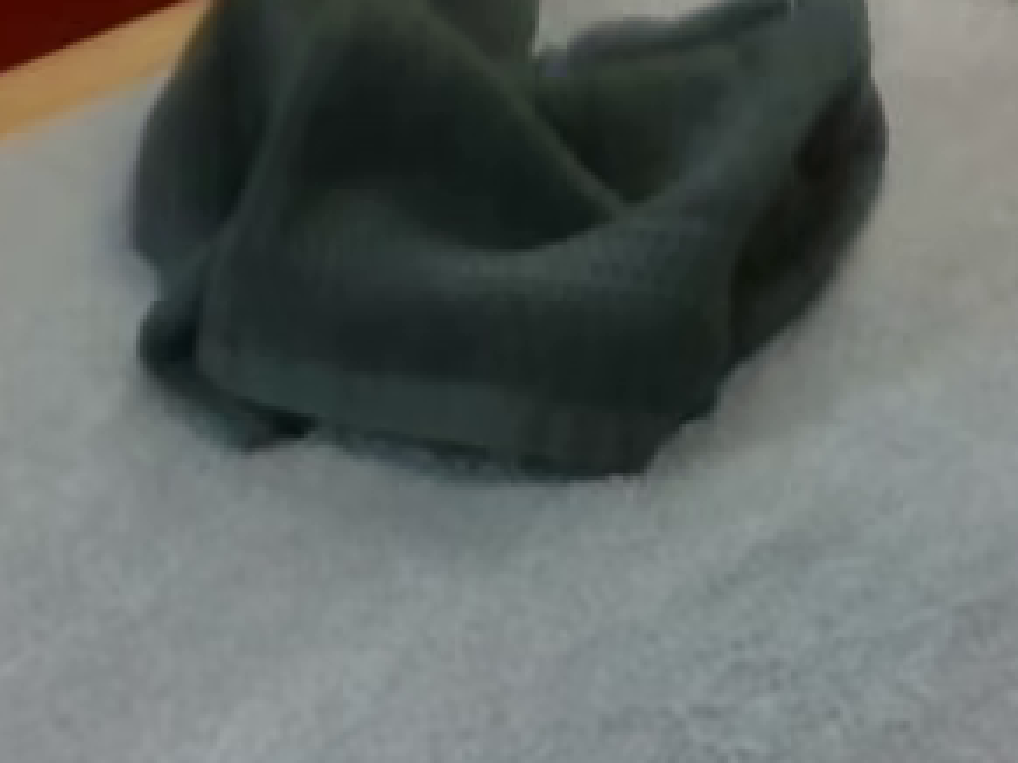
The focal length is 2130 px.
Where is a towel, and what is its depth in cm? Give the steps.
Pixel: (498, 208)
Opposite edges: (145, 133), (831, 271)
Span in pixels = sqrt((831 - 145)^2 + (271 - 133)^2) = 700 px
Physical span ≈ 20.3 cm
Distance = focal length * physical span / span in pixels = 2130 * 20.3 / 700 = 61.8 cm
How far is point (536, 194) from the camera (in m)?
0.59
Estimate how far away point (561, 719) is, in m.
0.51
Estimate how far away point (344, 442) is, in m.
0.57
